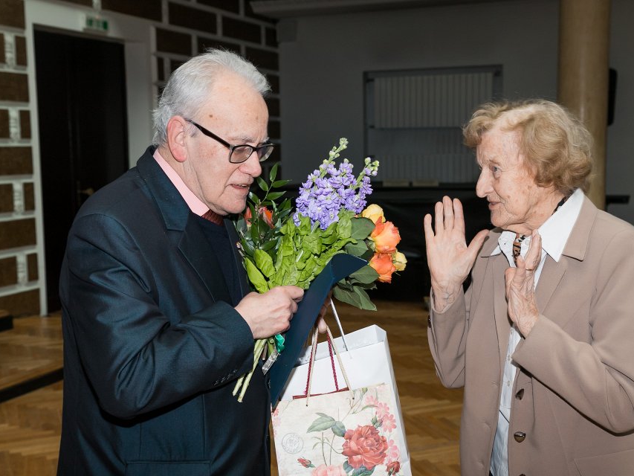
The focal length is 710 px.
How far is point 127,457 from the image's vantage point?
1381 mm

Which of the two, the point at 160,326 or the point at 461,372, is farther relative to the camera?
the point at 461,372

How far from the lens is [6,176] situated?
237 inches

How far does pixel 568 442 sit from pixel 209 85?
1.11 m

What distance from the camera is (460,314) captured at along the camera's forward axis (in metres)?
1.81

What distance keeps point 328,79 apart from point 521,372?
368 inches

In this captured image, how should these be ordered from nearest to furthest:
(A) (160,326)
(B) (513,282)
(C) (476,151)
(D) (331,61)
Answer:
(A) (160,326) < (B) (513,282) < (C) (476,151) < (D) (331,61)

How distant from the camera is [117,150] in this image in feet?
24.5

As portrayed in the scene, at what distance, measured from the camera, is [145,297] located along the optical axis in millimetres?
1303

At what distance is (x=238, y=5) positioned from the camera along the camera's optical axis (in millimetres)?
9634

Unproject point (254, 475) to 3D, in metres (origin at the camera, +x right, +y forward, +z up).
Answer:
(-0.14, 1.54, -0.51)

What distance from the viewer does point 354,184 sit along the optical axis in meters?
1.56

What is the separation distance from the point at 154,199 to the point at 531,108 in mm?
927

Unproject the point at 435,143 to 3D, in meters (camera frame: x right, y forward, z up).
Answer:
(1.71, 10.24, 1.36)

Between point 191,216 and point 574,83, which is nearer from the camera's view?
point 191,216

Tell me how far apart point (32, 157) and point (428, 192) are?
3.74 meters

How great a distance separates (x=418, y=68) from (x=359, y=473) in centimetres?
904

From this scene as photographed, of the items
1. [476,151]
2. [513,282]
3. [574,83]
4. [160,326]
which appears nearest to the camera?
[160,326]

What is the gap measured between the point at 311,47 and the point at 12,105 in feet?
18.0

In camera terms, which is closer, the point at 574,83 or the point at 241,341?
the point at 241,341

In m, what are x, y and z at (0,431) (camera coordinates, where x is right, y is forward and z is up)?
(-1.70, 3.82, -1.04)

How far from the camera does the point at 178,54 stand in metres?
8.40

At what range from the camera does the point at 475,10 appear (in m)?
9.65
